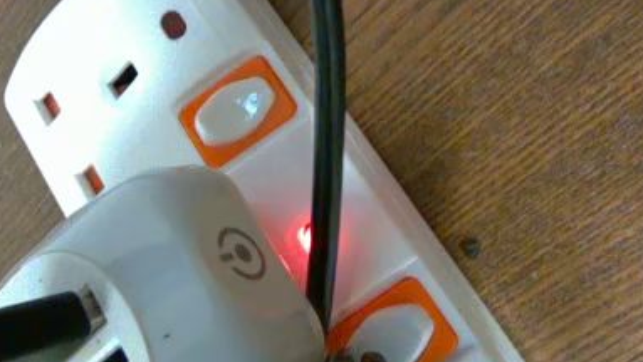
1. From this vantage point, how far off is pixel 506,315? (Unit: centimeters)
The depth is 11.5cm.
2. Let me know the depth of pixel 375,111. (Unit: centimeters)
Close to 12.6cm.
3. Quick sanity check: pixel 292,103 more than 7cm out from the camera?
Yes
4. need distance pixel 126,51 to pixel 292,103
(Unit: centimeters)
I get 4.2cm.
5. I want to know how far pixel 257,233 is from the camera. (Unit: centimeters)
Maybe 9.0cm.
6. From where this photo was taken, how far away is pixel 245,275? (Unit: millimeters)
It's 83mm away.
